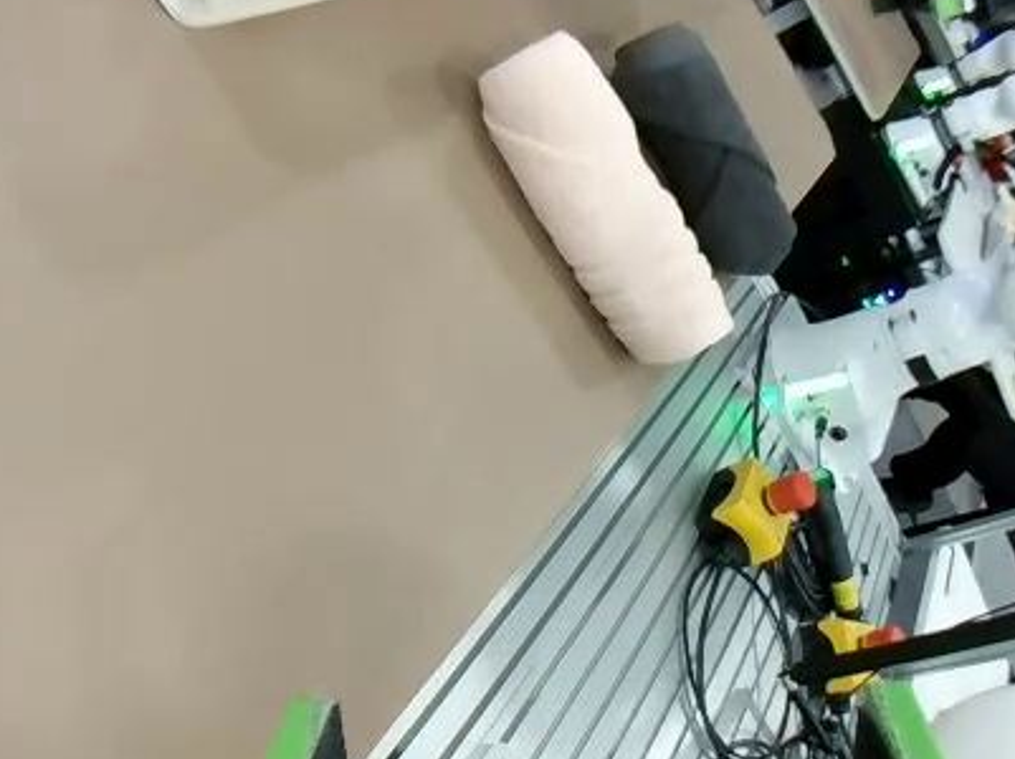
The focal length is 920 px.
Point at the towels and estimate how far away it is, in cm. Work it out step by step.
Pixel: (603, 193)
Edges: (518, 54), (690, 355)
Span in pixels = √((690 - 518)² + (355 - 54)²) = 347 px
Physical span ≈ 21.1 cm
Depth = focal length × physical span / span in pixels = 920 × 21.1 / 347 = 55.9 cm
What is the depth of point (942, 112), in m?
1.93
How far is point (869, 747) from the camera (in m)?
0.12
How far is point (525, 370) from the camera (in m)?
0.51
